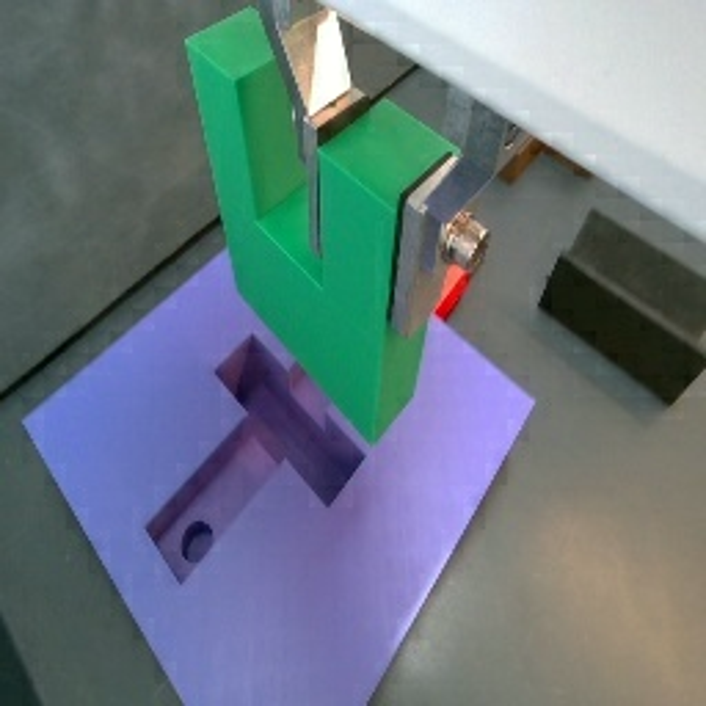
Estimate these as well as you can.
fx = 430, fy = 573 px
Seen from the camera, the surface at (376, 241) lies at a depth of 12.8 cm.
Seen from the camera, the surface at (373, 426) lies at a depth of 18.4 cm.
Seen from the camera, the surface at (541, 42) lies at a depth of 6.3 cm.
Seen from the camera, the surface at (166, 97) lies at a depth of 38.6 cm.
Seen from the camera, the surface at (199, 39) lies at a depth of 15.9 cm.
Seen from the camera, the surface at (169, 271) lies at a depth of 39.3 cm.
